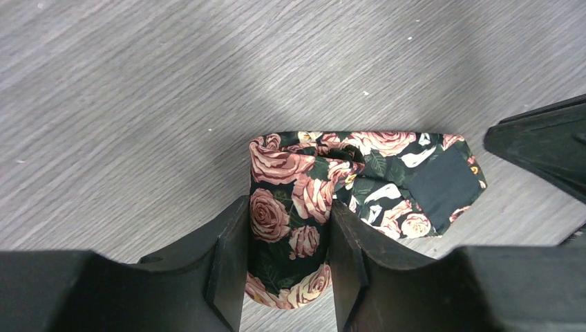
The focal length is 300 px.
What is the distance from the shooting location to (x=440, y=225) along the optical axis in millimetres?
213

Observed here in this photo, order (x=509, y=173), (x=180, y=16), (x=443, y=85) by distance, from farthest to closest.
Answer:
(x=509, y=173)
(x=443, y=85)
(x=180, y=16)

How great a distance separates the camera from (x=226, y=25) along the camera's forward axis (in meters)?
0.162

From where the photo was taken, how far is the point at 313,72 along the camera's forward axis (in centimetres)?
17.9

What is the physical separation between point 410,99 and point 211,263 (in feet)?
0.565

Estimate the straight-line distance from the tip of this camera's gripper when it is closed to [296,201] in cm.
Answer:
3.3

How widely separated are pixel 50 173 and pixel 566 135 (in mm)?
251

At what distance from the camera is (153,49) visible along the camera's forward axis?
6.15 inches

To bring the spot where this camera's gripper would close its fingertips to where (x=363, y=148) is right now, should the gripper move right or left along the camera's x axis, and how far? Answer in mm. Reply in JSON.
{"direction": "right", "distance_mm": 47}

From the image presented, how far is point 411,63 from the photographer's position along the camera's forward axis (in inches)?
7.58

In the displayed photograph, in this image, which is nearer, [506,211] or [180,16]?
[180,16]

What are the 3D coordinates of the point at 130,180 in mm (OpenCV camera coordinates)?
(-92, 8, 167)

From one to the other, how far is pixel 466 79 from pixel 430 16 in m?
0.051

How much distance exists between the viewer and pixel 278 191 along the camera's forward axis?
0.384ft

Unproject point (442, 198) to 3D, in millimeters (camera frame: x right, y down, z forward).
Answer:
(105, 22, 208)

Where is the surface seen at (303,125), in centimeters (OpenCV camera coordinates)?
(0.6, -2.5, 18.4)

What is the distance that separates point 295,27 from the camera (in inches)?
6.73

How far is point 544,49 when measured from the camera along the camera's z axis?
0.215 meters

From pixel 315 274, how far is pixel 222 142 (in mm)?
92

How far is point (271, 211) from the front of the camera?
0.390 feet

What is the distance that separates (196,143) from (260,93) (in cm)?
4.7

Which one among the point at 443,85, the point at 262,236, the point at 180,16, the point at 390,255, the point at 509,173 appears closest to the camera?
the point at 390,255

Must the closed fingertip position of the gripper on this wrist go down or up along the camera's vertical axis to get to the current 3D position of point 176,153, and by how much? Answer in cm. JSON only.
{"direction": "up", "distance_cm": 2.6}

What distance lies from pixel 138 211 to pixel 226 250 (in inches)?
4.33

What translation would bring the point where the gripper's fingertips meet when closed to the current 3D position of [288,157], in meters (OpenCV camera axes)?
(0.001, -0.022, -0.035)

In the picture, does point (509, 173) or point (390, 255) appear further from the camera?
point (509, 173)

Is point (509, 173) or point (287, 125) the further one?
point (509, 173)
